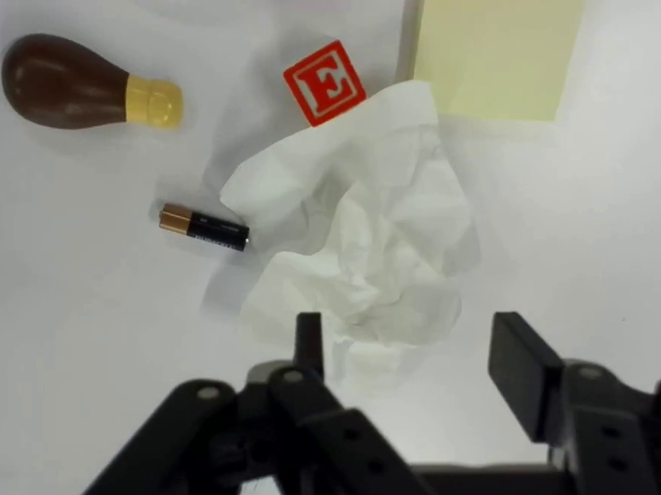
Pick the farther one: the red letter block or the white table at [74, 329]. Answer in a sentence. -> The white table is the more distant one.
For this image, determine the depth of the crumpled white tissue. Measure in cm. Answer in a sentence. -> It's roughly 30.7 centimeters from the lens.
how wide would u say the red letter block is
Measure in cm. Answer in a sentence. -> My estimate is 3.0 centimeters.
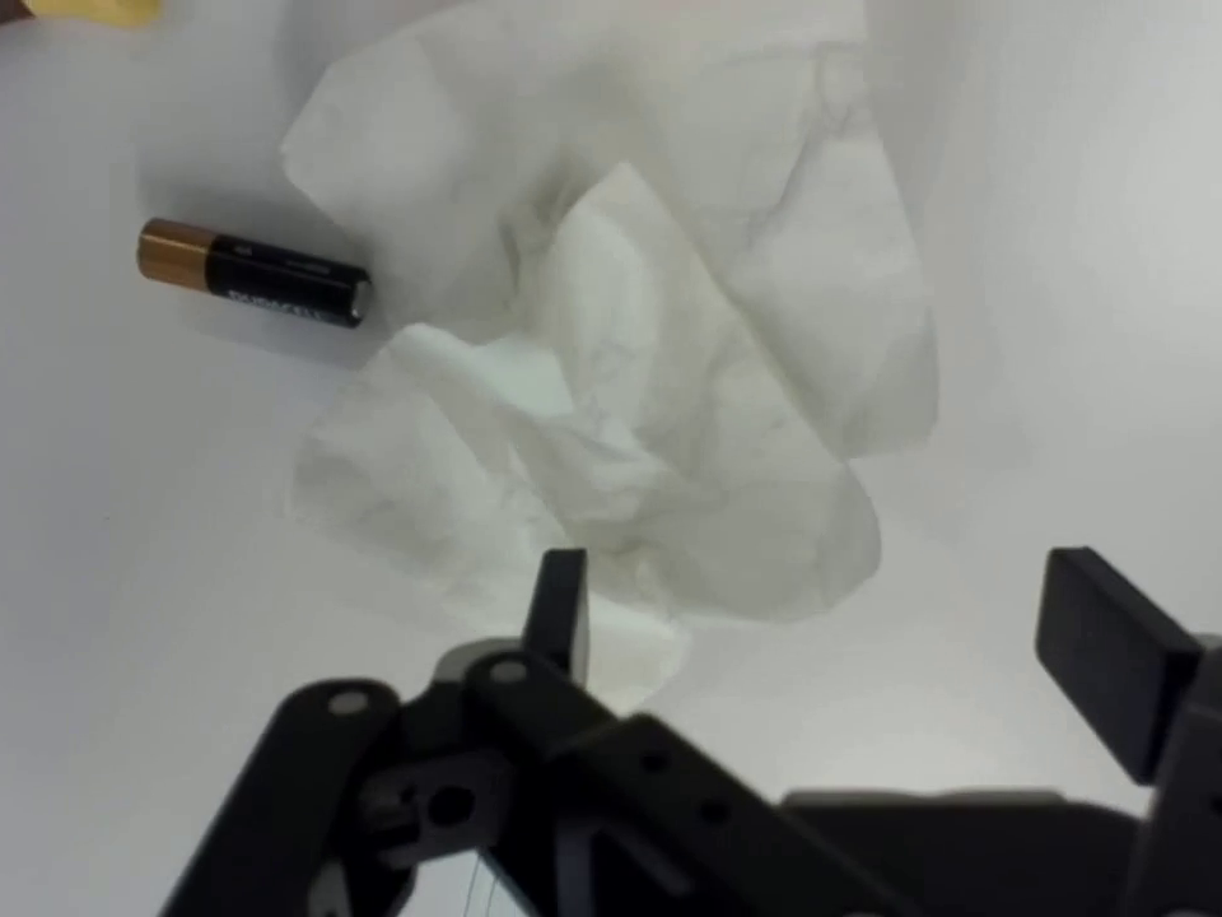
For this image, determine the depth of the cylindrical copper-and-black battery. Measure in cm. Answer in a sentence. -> It's roughly 20.0 centimeters from the lens.
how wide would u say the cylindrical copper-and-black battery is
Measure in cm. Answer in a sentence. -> My estimate is 1.3 centimeters.
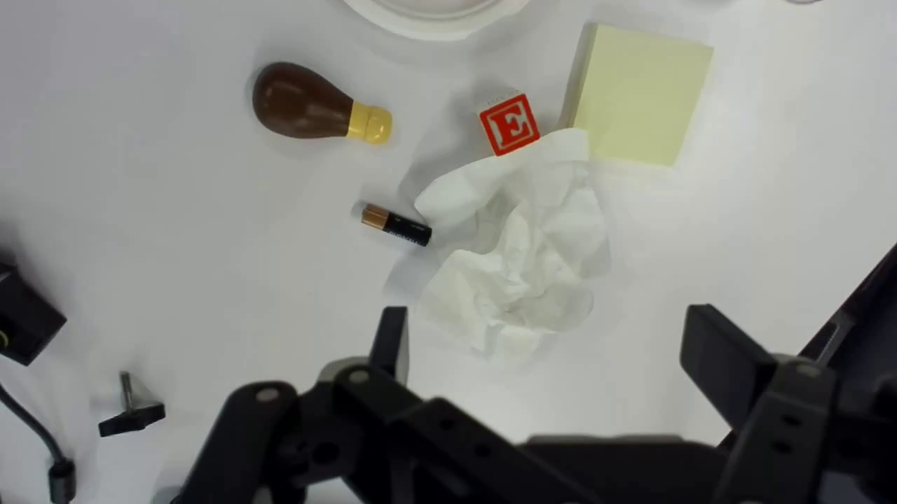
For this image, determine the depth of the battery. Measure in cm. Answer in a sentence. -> It's roughly 34.3 centimeters from the lens.
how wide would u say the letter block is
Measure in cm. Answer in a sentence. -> My estimate is 3.0 centimeters.
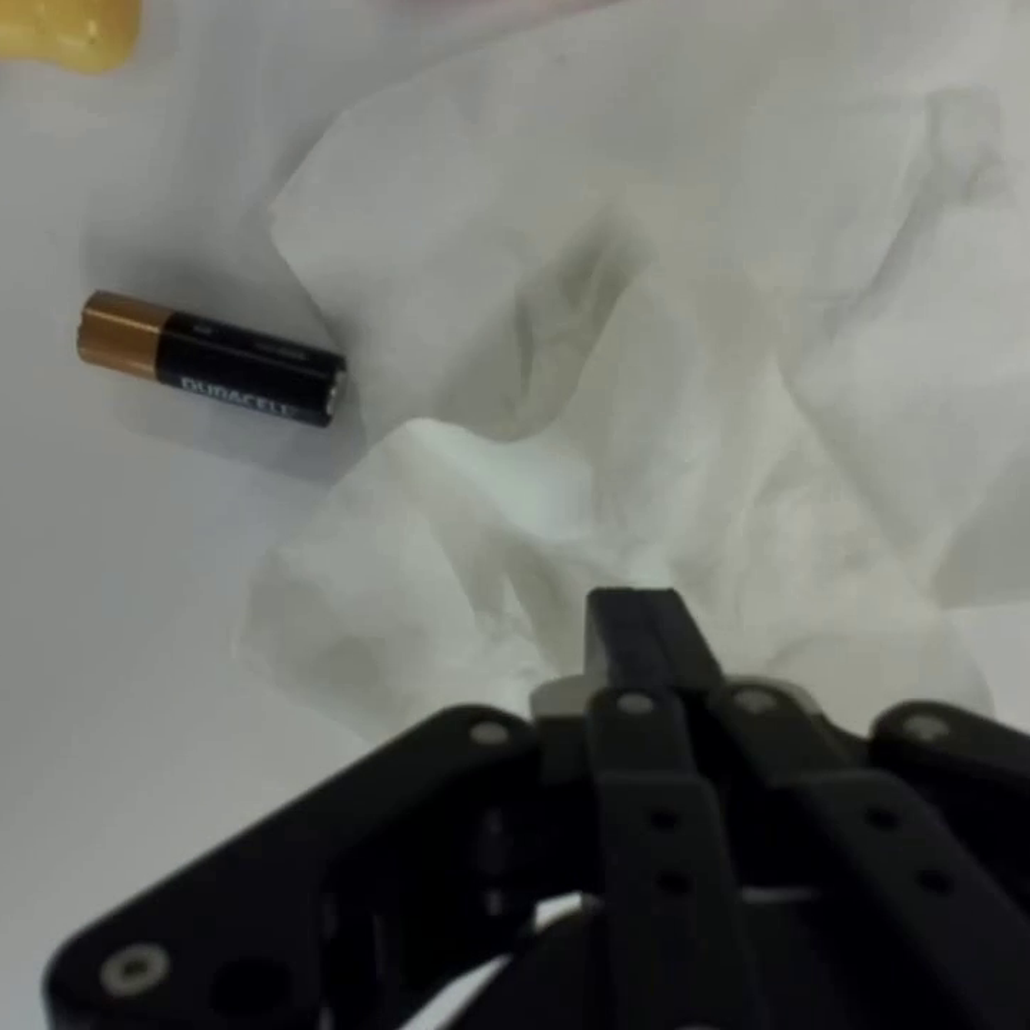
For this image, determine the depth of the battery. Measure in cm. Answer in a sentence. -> It's roughly 18.3 centimeters from the lens.
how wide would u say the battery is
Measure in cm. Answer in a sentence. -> My estimate is 1.4 centimeters.
